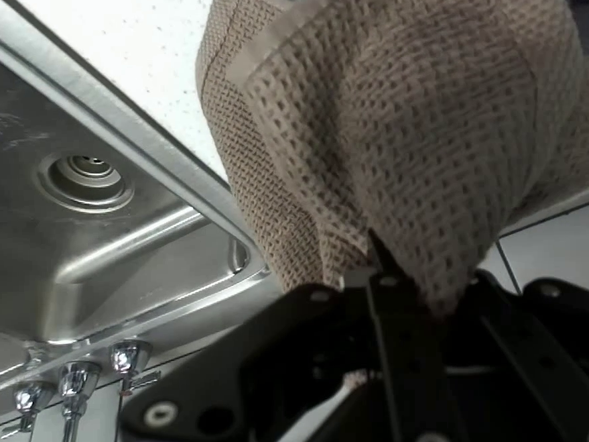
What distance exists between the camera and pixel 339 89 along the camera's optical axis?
0.150 metres

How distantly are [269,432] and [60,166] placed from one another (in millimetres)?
584

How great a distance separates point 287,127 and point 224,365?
7.9 centimetres

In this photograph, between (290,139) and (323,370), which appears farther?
(290,139)

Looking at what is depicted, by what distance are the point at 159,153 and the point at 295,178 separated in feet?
0.956

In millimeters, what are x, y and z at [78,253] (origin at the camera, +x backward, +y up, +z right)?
(-712, -47, -308)

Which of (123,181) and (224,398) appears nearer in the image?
(224,398)

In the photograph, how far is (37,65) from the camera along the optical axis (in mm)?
352

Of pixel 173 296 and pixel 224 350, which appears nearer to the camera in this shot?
pixel 224 350

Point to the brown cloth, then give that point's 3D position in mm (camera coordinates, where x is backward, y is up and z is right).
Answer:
(435, 104), at (-137, 33, 40)

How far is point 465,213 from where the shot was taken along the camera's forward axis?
0.132 m

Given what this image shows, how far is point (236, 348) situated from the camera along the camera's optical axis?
4.05 inches

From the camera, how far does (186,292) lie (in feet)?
2.060

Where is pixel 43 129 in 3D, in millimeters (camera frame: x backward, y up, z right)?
(-553, 101, -277)

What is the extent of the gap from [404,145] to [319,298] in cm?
5.2

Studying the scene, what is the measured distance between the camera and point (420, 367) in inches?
3.50

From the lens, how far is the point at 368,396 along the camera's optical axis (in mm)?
91

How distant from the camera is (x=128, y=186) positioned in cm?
62.1
